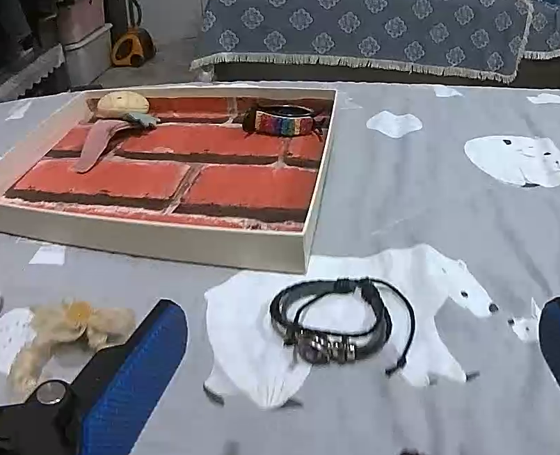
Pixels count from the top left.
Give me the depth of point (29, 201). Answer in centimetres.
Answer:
Approximately 37.4 centimetres.
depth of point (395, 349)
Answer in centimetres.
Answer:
Point (395, 349) sits about 22.7 centimetres away.
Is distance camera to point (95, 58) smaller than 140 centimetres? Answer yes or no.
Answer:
no
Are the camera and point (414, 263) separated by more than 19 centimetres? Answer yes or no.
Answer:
yes
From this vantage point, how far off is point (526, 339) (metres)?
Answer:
I'd say 0.217 metres.
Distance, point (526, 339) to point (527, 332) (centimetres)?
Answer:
About 0.5 centimetres, straight-line.
